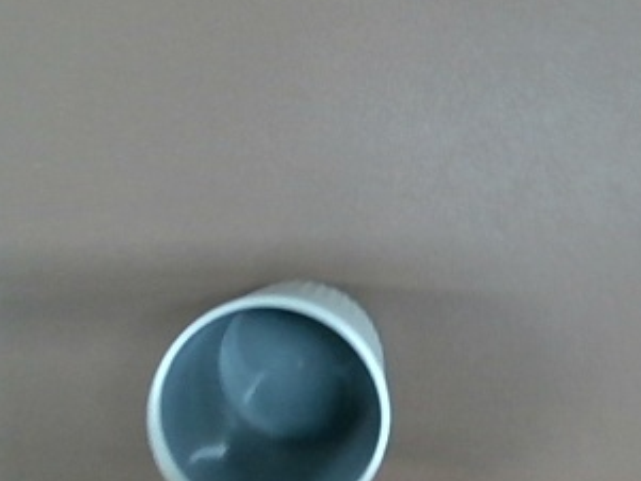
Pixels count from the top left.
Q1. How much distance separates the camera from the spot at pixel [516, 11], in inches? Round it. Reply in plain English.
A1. From the lens, the spot at pixel [516, 11] is about 14 in away.

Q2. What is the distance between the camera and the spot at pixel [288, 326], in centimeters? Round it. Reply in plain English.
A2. The range from the camera to the spot at pixel [288, 326] is 37 cm.

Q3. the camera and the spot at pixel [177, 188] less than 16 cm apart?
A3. no

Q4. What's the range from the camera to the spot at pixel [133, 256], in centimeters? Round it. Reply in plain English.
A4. The spot at pixel [133, 256] is at a depth of 38 cm.

